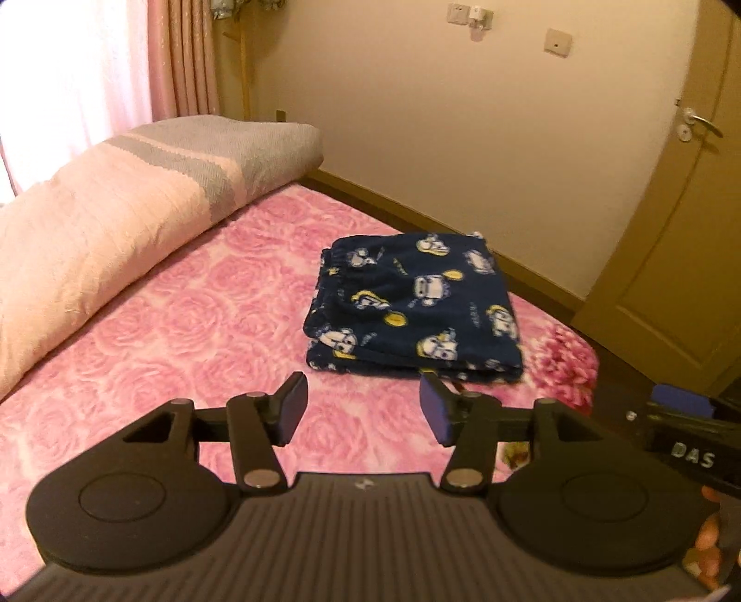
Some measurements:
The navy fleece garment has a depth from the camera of 0.516 m.
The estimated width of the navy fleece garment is 0.313 m.
